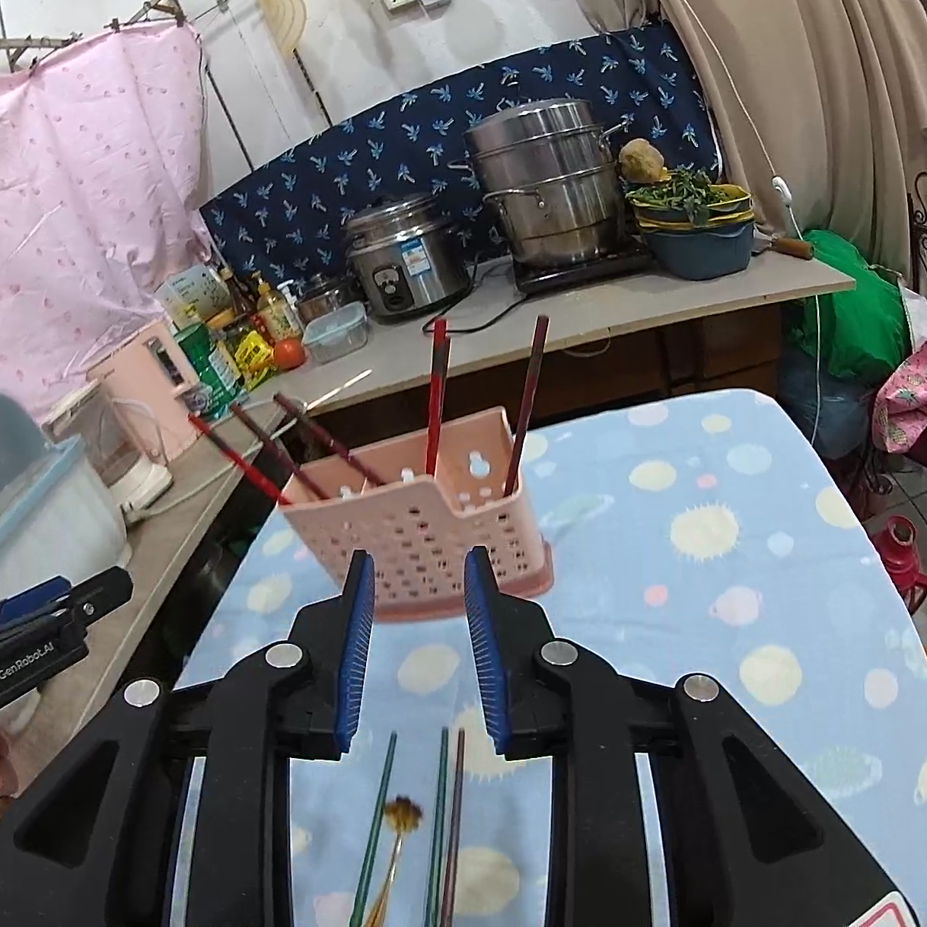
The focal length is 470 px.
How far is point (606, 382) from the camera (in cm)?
82.2
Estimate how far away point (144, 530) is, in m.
0.615
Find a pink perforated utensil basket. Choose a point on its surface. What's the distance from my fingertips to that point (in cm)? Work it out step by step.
Where the fingertips would meet: pixel (421, 579), depth ≈ 12.9 cm
Pink perforated utensil basket: pixel (421, 523), depth ≈ 33.4 cm
Forward = object depth − fingertip depth = 33.4 − 12.9 = 20.5 cm
Right of the fingertips ≈ 0.1 cm
Down from the fingertips ≈ 1.6 cm
Distance = √(forward² + right² + down²) = √(20.5² + 0.1² + 1.6²) = 20.6 cm
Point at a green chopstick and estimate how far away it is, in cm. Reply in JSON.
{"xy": [374, 832], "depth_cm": 24.2}
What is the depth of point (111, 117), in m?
0.796
